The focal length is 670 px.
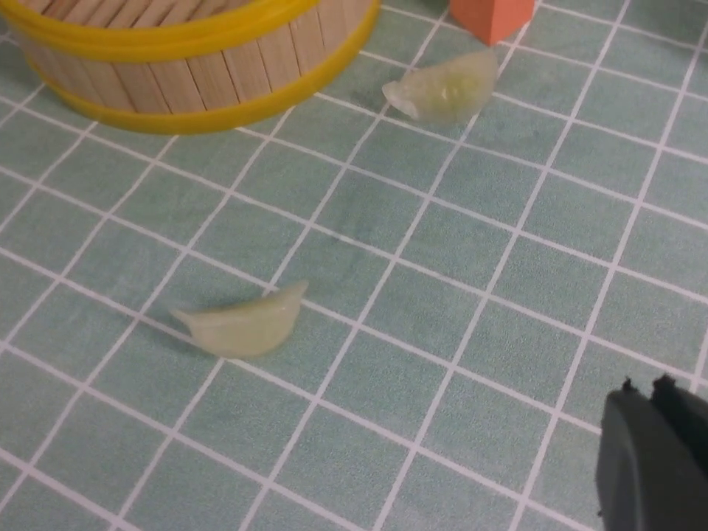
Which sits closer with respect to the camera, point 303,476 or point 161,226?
point 303,476

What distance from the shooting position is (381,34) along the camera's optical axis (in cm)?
41.4

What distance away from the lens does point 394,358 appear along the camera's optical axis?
30.6cm

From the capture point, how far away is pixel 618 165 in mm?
350

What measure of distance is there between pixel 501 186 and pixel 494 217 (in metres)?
0.020

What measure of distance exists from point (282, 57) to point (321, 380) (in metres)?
0.174

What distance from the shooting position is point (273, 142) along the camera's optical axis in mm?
377

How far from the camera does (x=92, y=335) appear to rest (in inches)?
12.78

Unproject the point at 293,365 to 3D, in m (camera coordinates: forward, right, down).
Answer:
(0.309, -0.028, 0.046)

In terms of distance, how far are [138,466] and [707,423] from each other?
0.827ft

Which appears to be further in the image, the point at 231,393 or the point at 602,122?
the point at 602,122

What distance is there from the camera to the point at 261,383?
0.305 metres

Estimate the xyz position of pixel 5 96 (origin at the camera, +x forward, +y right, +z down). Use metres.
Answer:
(0.410, -0.206, -0.100)

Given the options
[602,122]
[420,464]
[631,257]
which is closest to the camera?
[420,464]

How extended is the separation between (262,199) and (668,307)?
0.686 ft

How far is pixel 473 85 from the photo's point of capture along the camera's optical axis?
37.1 centimetres

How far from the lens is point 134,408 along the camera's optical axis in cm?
30.4

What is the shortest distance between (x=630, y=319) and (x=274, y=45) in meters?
0.224

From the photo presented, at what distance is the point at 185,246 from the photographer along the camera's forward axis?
1.136ft

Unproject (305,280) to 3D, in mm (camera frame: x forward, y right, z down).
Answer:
(331, -24, 7)

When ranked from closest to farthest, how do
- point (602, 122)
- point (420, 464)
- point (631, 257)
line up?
point (420, 464) < point (631, 257) < point (602, 122)

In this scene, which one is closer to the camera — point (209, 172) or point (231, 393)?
point (231, 393)

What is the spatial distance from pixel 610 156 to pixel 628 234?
0.162ft
